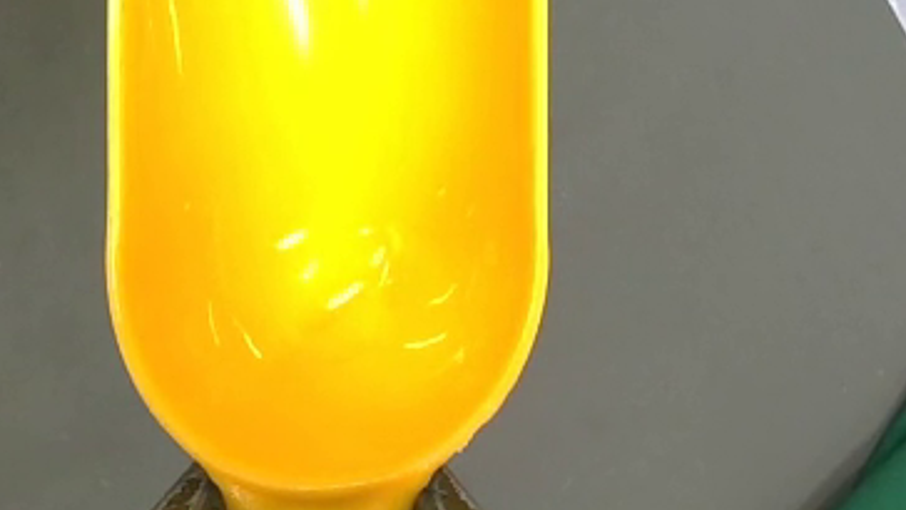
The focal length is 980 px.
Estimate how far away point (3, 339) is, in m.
0.302
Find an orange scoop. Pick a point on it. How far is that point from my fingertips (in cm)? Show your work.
Where the fingertips would meet: pixel (323, 474), depth: about 14.9 cm
Orange scoop: pixel (329, 232), depth: about 12.9 cm
Forward = object depth - fingertip depth = 12.9 - 14.9 = -2.0 cm
Right of the fingertips: about 0.1 cm
Down from the fingertips: about -3.5 cm
Total distance = sqrt(forward^2 + right^2 + down^2) = sqrt((-2.0)^2 + 0.1^2 + (-3.5)^2) = 4.0 cm
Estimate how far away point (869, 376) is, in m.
0.465
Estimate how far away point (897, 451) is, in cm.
44.6
